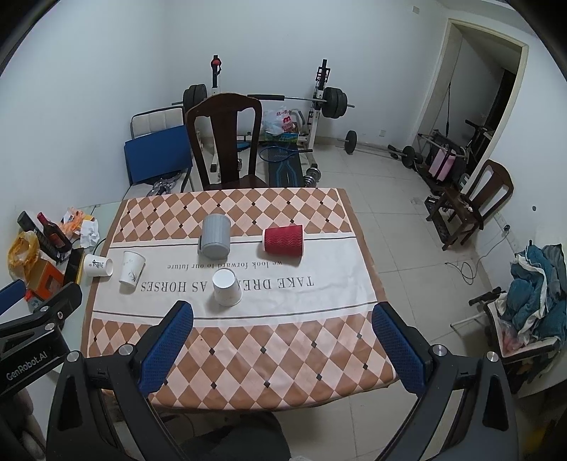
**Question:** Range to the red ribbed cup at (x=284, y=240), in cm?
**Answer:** Approx. 55.5 centimeters.

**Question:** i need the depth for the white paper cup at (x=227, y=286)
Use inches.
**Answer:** Approx. 17.5 inches.

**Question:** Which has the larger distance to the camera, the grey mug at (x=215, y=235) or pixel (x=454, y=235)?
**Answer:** Pixel (x=454, y=235).

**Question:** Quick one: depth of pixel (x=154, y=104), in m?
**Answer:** Approx. 1.306 meters.

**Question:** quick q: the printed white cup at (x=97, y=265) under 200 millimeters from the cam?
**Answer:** No.

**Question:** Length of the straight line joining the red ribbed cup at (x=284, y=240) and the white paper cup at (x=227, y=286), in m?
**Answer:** Approx. 0.190 meters.

